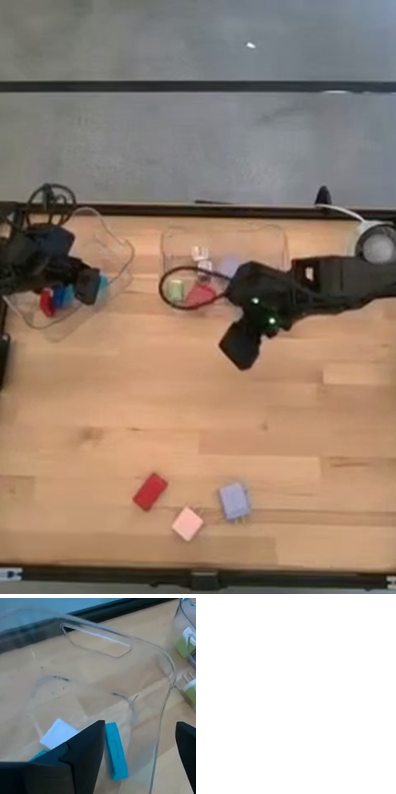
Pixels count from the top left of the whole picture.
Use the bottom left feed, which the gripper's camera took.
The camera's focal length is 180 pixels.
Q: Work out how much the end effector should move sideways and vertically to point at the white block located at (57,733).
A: left by 0.095 m / down by 0.064 m
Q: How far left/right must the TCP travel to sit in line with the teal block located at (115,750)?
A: left by 0.020 m
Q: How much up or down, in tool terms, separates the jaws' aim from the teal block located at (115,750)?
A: down by 0.074 m
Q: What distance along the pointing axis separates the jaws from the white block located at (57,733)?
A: 0.100 m
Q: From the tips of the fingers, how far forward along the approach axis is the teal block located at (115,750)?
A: 0.078 m
